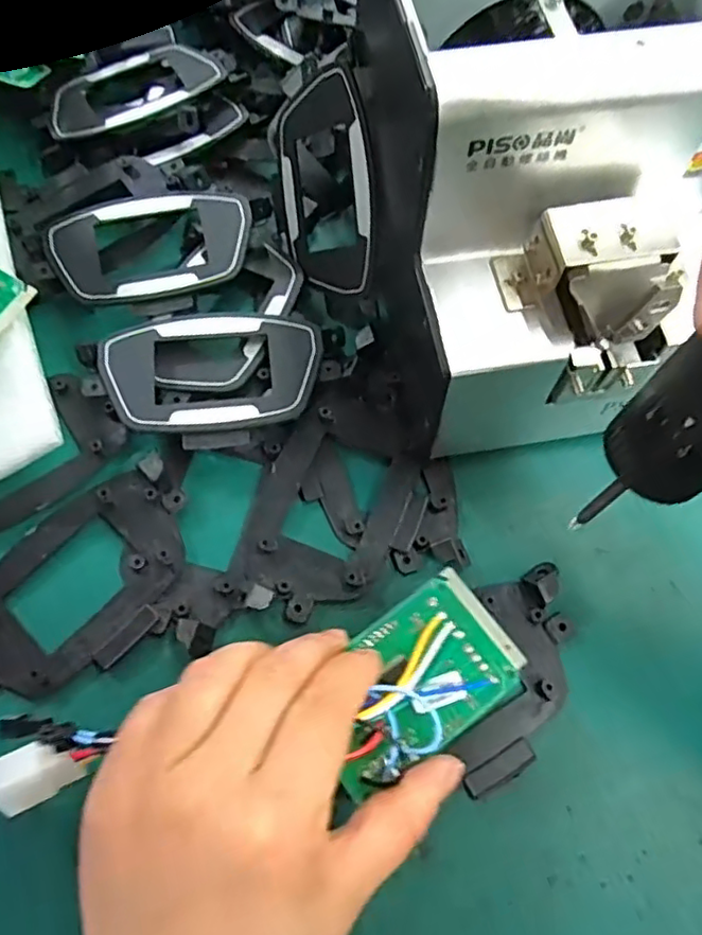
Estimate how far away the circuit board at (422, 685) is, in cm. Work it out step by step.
Edges: (341, 786), (520, 650)
Actual span ≈ 8.3 cm
Apparent span = √((520 - 341)² + (786 - 650)²) = 225 px
Focal length ≈ 650 px
Distance = focal length · actual span / apparent span = 650 · 8.3 / 225 = 24.0 cm
